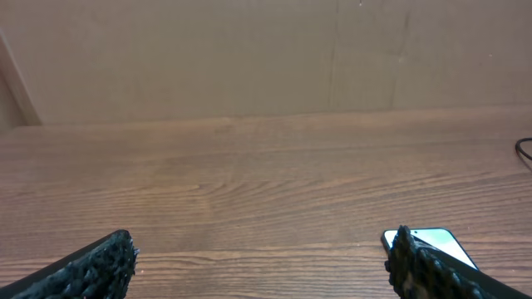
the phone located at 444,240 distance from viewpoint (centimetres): 28.6
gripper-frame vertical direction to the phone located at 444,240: down
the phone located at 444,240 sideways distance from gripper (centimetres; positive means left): -19.1
